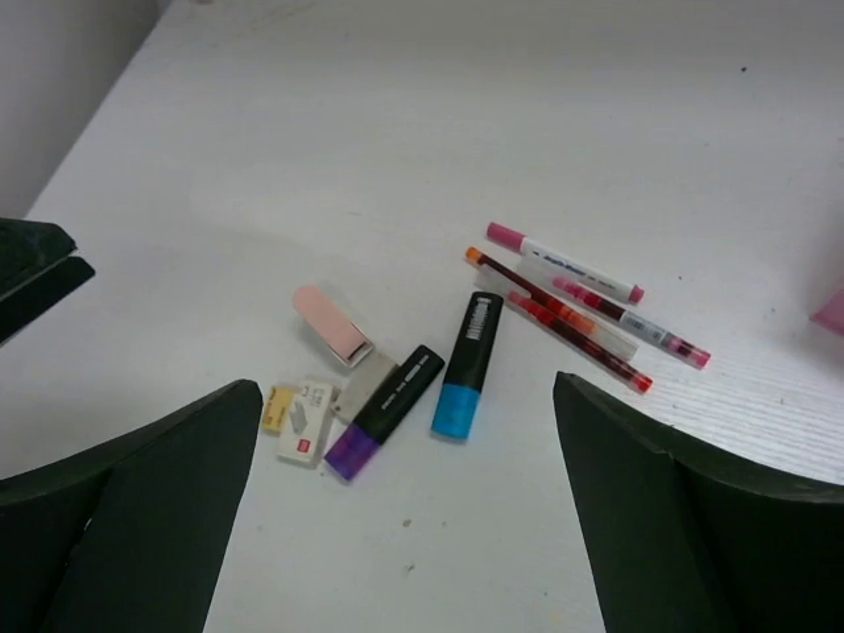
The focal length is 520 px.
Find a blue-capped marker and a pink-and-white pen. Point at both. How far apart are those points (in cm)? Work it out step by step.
Blue-capped marker: pixel (472, 348), depth ~ 35.2 cm
Pink-and-white pen: pixel (628, 293), depth ~ 35.3 cm
Offset across the image ~ 11.2 cm
Depth offset = 35.3 - 35.2 = 0.1 cm
Straight-line distance = sqrt(offset across the image**2 + depth offset**2) = sqrt(11.2**2 + 0.1**2) = 11.2 cm
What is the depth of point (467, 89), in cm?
46.8
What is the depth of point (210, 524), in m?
0.114
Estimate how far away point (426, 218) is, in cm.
42.3
